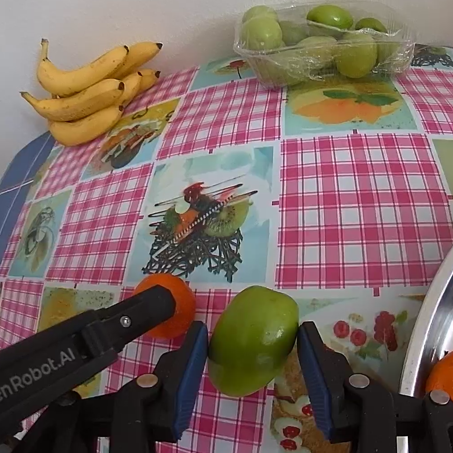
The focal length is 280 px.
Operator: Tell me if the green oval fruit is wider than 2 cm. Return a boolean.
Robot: True
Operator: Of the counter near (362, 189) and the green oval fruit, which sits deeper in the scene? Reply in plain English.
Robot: Comparing the green oval fruit and the counter, the more distant object is the counter.
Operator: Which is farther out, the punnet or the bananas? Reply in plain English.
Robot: As for the punnet and the bananas, the farther away is the bananas.
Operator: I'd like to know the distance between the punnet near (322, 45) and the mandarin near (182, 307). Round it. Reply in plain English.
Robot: As the crow flies, the punnet to the mandarin is 24 cm.
